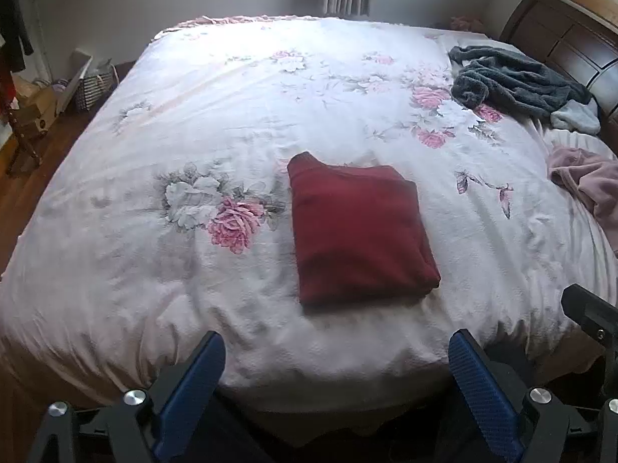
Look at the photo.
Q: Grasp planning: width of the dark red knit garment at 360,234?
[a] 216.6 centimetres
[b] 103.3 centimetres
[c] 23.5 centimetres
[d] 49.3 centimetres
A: [c]
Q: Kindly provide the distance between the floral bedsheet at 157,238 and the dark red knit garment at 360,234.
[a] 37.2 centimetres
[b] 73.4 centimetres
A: [a]
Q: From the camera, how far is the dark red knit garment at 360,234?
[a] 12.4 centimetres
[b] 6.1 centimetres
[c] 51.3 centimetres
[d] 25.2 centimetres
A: [c]
